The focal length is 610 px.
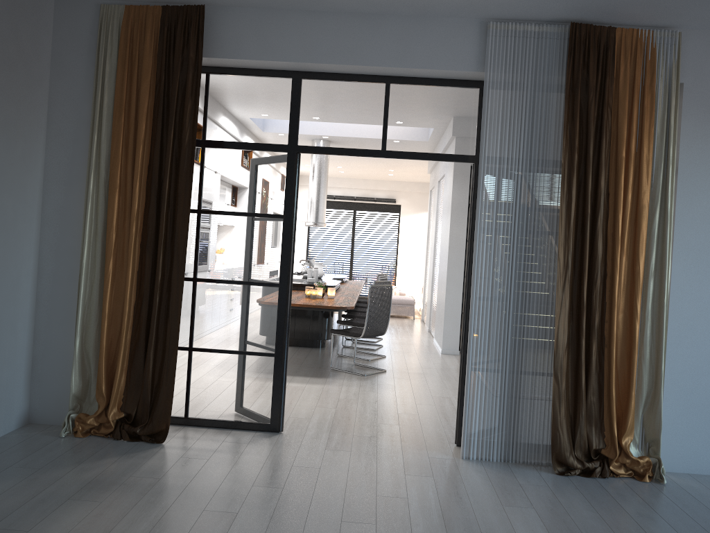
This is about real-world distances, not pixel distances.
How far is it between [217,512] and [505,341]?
2184 millimetres

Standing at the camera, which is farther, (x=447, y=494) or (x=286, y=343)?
(x=286, y=343)

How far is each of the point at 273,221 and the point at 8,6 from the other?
7.18 ft

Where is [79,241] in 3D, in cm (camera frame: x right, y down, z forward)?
(-199, -6, 443)

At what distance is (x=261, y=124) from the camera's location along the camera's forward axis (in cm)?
460

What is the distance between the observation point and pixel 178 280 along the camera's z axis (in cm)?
422

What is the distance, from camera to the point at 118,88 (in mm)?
4354

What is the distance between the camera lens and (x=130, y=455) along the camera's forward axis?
3.93 m

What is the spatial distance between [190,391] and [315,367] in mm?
2653

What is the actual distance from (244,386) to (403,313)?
8484 millimetres

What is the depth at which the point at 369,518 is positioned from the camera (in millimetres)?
3227

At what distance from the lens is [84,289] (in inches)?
170

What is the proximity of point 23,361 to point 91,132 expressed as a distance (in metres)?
1.69

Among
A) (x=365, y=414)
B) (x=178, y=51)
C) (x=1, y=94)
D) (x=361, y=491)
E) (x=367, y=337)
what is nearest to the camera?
(x=361, y=491)

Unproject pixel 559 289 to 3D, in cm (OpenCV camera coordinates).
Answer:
(137, 26, 411)

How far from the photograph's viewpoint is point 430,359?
8.21 meters

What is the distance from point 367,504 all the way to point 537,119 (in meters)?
2.75

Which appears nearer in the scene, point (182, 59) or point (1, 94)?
point (1, 94)

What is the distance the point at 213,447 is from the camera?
13.7ft

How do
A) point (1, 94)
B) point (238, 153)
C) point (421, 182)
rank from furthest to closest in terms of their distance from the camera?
point (421, 182) > point (238, 153) > point (1, 94)

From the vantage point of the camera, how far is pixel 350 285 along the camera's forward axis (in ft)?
33.3

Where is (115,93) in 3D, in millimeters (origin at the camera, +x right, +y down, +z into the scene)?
(-1697, -1112, 4356)

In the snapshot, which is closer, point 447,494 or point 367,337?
point 447,494
